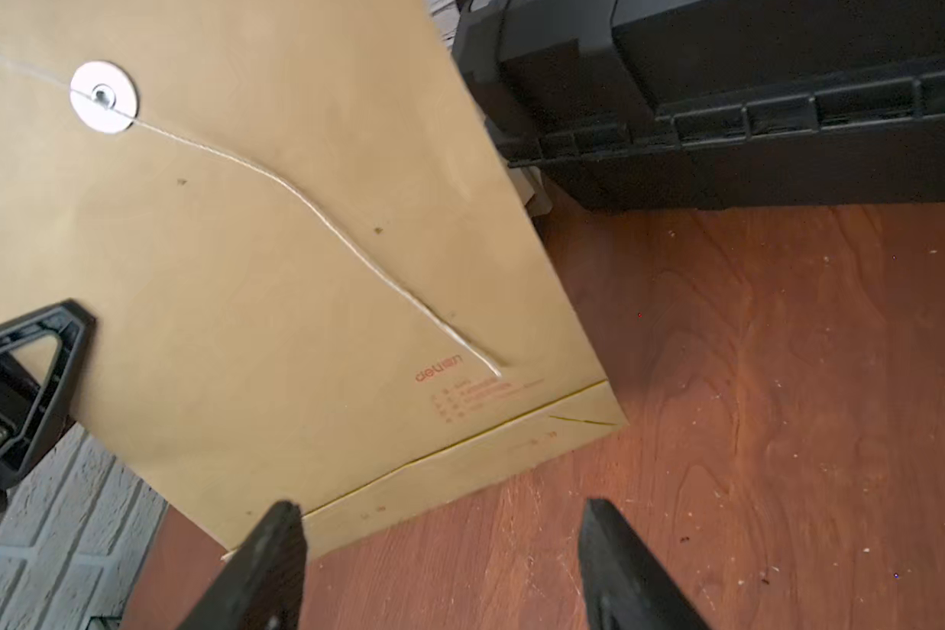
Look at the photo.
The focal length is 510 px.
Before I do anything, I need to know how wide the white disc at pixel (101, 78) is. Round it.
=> 1 inch.
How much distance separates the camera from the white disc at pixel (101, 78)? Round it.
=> 7 inches.
